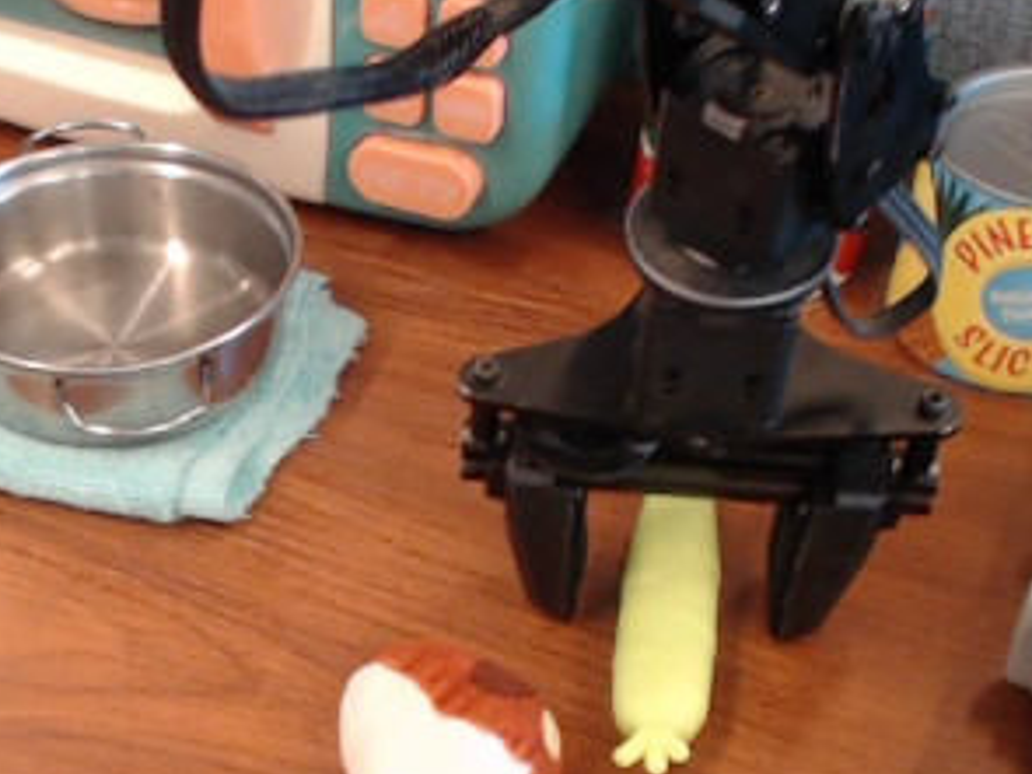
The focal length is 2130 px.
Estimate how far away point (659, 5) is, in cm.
37.6
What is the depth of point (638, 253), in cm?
40.7
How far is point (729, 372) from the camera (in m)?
0.425
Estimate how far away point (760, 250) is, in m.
0.392
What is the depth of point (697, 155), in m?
0.388
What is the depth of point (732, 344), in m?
0.419
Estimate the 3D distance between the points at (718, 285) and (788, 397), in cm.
5.2
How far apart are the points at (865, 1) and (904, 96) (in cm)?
3.6
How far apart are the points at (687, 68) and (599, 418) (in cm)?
8.1
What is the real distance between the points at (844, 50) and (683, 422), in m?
0.103
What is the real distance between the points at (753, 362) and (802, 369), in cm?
3.1
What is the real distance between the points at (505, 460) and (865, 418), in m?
0.076
